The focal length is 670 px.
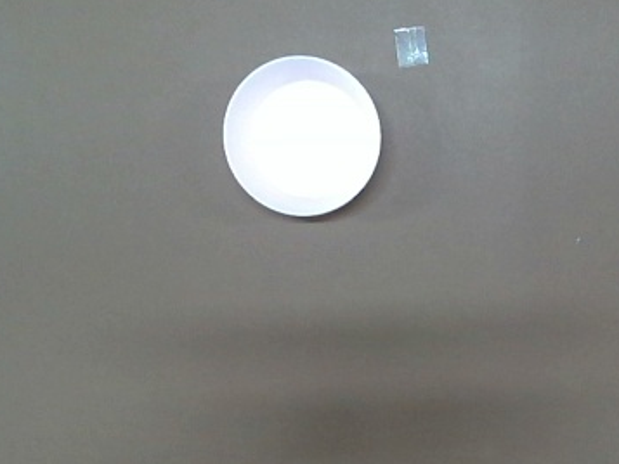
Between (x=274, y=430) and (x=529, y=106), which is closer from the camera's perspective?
(x=529, y=106)

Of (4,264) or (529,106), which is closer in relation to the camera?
(529,106)

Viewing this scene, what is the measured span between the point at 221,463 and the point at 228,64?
34.0cm

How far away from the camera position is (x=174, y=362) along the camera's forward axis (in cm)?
59.2

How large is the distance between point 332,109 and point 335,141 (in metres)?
0.025

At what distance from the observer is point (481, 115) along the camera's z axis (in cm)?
53.8

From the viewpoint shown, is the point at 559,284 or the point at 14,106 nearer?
the point at 559,284

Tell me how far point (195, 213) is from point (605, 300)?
0.352 m

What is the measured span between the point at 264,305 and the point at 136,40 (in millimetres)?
238

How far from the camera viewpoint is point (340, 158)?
55.2 centimetres

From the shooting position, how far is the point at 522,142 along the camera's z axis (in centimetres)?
53.5

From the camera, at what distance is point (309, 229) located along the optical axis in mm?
567

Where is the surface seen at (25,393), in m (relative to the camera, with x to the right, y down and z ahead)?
(-0.247, 0.143, 0.614)

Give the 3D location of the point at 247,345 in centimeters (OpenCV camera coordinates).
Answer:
(-5.2, 9.8, 58.2)

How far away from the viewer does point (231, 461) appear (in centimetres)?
59.3

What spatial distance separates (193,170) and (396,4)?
21.2 centimetres

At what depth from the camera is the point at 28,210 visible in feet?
1.960

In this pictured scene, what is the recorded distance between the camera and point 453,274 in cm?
55.2

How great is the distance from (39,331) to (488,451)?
15.82 inches

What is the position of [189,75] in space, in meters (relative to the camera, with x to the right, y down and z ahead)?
(-0.094, -0.126, 0.569)

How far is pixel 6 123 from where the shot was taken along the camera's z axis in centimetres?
59.3
